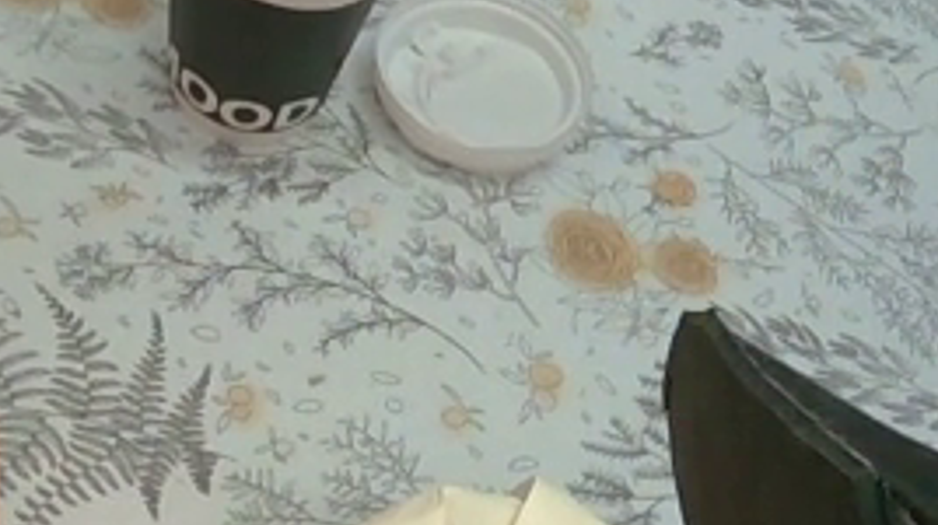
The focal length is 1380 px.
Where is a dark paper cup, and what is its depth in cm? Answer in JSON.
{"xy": [264, 43], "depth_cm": 49.2}
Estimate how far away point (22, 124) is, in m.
0.533
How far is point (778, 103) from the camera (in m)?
0.632
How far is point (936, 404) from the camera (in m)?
0.551
